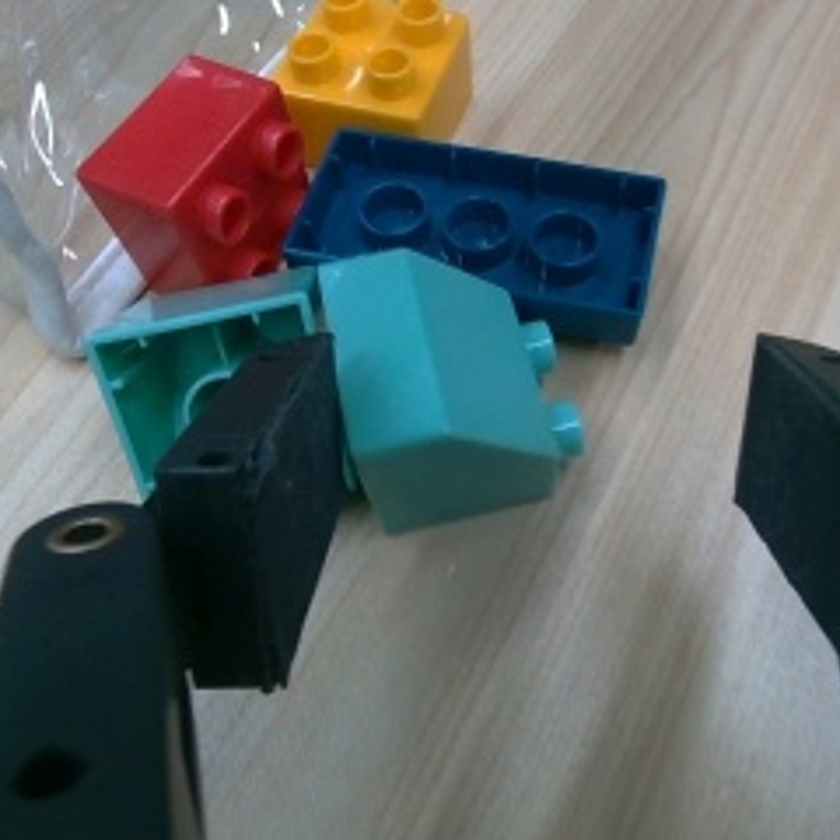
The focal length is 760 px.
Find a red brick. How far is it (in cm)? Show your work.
Location: (201, 173)
Endpoints: (118, 237), (293, 122)
Size in pixels = sqrt((293 - 118)**2 + (237 - 122)**2) = 209 px
True size ~ 3.6 cm
Distance from the camera = focal length * true size / size in pixels = 760 * 3.6 / 209 = 13.1 cm
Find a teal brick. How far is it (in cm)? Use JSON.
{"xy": [446, 397], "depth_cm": 10.3}
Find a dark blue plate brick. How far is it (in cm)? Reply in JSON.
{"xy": [491, 225], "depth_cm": 14.3}
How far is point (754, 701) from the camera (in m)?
0.113
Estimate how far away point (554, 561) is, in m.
0.123
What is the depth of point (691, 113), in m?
0.167
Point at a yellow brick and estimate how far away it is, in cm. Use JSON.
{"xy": [386, 61], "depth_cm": 14.8}
